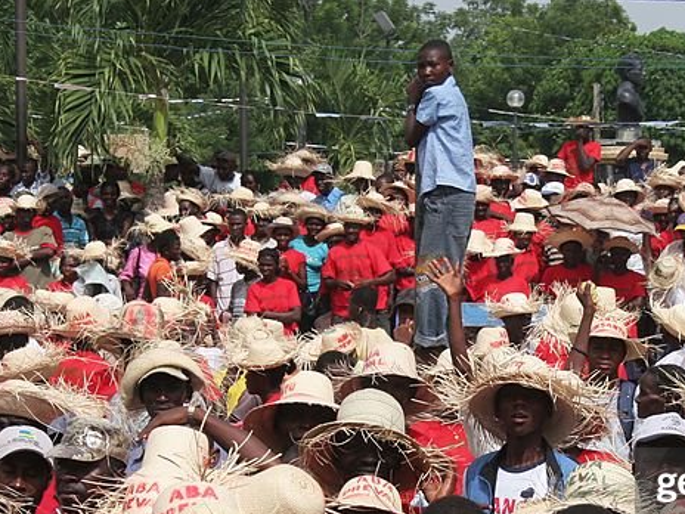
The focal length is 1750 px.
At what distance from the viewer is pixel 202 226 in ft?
53.3

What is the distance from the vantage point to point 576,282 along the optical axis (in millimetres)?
11510

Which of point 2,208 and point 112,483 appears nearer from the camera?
point 112,483

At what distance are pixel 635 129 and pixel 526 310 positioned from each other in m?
13.6

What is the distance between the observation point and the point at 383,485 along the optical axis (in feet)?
19.8

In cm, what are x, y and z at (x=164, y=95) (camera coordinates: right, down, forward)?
(-196, -179, 1971)

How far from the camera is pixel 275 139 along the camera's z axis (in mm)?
26216

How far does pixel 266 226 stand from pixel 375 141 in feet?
41.6

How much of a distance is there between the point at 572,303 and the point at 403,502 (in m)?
4.12

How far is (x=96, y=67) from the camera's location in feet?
64.0

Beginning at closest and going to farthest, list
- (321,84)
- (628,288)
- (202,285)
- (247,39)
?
(628,288) < (202,285) < (247,39) < (321,84)

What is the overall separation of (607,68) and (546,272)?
4551 centimetres

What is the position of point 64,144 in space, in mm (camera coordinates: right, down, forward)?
(-2985, -1210, 19216)

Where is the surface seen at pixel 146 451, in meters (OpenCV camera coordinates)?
(-0.74, 0.74, 6.71)

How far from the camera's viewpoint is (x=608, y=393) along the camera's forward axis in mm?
7887

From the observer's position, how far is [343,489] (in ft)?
19.7

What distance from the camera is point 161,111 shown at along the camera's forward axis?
19.8 meters

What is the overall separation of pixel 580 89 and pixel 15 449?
5423 centimetres

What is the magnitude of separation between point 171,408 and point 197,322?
3.81 m

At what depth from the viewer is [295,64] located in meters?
20.8

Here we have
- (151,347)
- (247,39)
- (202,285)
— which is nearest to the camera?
(151,347)

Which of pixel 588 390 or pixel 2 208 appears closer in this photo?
pixel 588 390

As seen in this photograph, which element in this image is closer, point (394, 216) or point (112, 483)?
point (112, 483)
